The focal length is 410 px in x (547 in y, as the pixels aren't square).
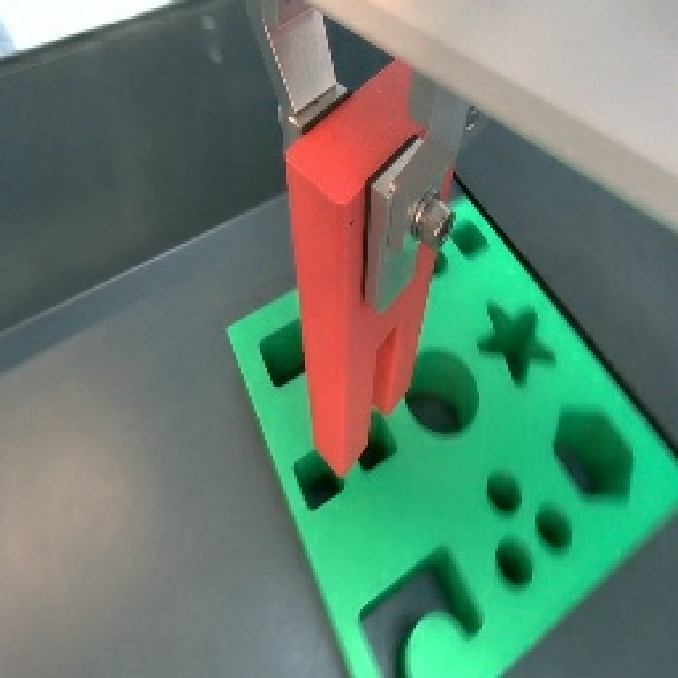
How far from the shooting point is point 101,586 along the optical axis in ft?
0.913

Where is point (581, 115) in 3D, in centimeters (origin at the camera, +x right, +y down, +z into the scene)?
(3.9, -2.6, 6.4)

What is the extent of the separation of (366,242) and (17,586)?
1.017 feet

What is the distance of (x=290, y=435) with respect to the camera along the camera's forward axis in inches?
10.69

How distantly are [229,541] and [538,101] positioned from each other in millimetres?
283

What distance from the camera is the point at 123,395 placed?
0.340 meters

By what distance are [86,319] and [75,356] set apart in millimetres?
30

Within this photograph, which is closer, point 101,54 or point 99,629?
point 99,629

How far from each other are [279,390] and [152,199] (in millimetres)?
203

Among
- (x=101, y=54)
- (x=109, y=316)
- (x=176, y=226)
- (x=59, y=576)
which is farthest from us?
(x=176, y=226)

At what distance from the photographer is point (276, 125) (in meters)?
0.406

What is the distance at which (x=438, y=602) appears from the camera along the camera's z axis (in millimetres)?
274

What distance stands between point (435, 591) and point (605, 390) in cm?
15.8

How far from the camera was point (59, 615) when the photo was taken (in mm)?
270

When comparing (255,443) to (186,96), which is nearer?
(255,443)

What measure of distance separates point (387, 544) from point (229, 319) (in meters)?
0.209

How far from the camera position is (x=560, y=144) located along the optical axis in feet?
0.223

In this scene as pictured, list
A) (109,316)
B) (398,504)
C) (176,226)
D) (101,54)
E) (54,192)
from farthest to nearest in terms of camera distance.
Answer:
(176,226) → (109,316) → (54,192) → (101,54) → (398,504)

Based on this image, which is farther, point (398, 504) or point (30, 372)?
point (30, 372)

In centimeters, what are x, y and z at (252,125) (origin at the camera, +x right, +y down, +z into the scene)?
(-7.5, -15.4, 39.5)

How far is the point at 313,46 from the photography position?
0.115 metres

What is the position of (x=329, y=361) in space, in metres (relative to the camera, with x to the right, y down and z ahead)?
(-0.001, 0.007, 0.162)

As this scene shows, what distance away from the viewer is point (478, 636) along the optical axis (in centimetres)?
22.2
